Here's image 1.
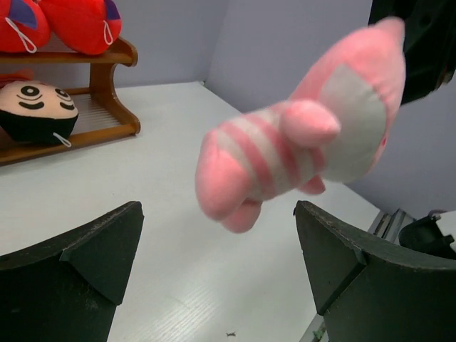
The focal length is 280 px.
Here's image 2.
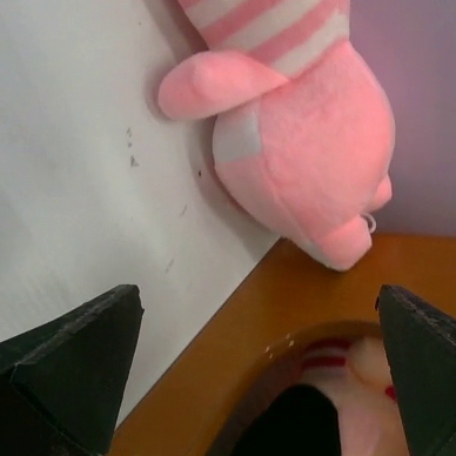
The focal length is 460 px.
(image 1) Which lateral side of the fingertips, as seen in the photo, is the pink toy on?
right

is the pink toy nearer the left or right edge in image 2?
right

